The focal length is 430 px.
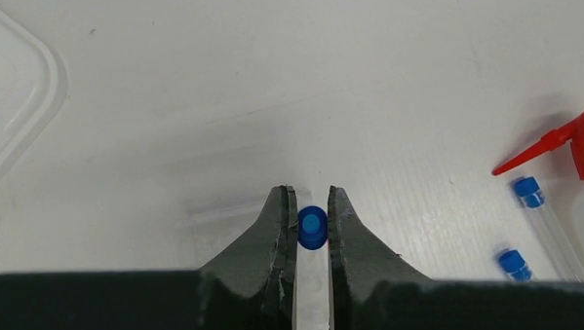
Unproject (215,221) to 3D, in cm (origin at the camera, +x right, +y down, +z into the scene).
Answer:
(-4.6, 3.4, 26.2)

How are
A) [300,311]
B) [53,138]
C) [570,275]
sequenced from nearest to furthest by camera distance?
1. [300,311]
2. [570,275]
3. [53,138]

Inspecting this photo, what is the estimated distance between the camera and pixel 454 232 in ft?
0.832

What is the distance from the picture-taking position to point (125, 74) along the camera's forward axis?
27.5cm

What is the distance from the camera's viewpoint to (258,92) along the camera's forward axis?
0.269 metres

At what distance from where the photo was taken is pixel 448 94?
0.262m

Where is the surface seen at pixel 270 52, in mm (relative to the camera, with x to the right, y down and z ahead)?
(-14, -73, 271)

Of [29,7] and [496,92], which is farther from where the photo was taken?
[29,7]

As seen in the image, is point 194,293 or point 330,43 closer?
point 194,293

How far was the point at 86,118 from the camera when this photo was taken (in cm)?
27.3

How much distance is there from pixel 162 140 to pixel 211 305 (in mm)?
248

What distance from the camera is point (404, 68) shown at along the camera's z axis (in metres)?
0.265

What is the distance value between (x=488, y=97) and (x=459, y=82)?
21 mm

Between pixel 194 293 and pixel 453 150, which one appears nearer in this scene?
pixel 194 293

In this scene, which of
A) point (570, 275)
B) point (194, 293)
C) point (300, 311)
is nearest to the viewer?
point (194, 293)

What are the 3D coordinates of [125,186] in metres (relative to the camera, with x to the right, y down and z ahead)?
(-0.102, 0.013, 0.267)

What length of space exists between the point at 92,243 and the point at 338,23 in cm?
20.5

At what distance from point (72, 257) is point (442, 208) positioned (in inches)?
8.88

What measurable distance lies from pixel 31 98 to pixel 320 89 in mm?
175

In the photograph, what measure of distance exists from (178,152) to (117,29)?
3.61 inches

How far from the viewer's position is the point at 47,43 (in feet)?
0.917

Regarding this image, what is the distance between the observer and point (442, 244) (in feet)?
0.831

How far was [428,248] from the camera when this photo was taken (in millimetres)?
254
